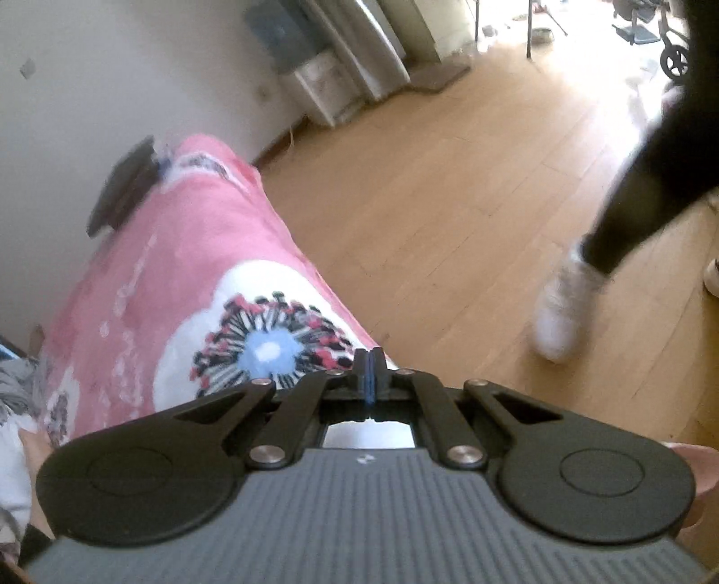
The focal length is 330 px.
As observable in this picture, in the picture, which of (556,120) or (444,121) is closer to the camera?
(556,120)

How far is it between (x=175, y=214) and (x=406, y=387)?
1.526 feet

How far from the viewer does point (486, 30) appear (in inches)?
53.47

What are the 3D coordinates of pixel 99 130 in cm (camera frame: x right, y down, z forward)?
(-132.7, -75.3, 116.0)

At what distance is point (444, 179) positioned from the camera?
0.978 meters

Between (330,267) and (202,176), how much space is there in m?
0.542

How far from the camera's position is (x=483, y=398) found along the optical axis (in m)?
0.078

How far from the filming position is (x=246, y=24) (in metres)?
1.174

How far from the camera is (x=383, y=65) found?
1334mm

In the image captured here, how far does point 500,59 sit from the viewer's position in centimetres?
123.9

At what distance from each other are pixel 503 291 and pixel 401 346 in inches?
10.31

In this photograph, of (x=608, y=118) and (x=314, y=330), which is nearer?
(x=314, y=330)

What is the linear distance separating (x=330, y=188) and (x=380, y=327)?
655 mm

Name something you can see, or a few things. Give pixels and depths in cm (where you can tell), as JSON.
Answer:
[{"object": "white shoe", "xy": [561, 310]}, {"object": "wooden floor", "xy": [450, 202], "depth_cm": 91.4}]

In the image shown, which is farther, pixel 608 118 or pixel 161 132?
pixel 161 132

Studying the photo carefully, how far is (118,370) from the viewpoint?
299 mm

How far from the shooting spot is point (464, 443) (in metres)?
0.059

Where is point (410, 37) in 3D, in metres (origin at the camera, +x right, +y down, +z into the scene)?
(0.242, -1.277, 1.416)
